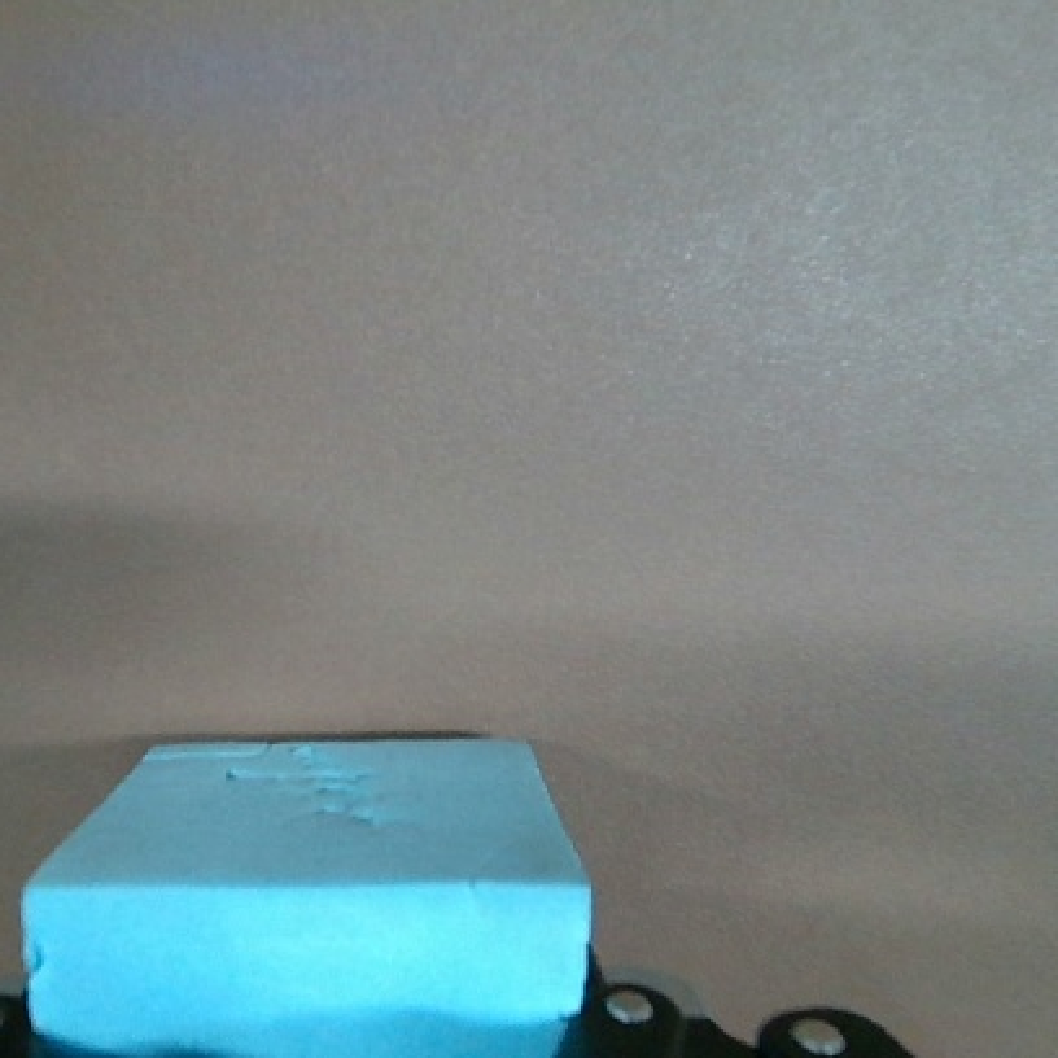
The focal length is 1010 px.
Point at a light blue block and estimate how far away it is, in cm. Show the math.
Position in the image: (333, 932)
Edge pixels: (27, 947), (587, 947)
Apparent size = 587 - 27 = 560 px
Real size ≈ 6.0 cm
Distance = focal length × real size / apparent size = 1010 × 6.0 / 560 = 10.8 cm
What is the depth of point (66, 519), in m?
0.17
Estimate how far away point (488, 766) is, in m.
0.16
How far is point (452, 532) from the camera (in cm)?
17.0
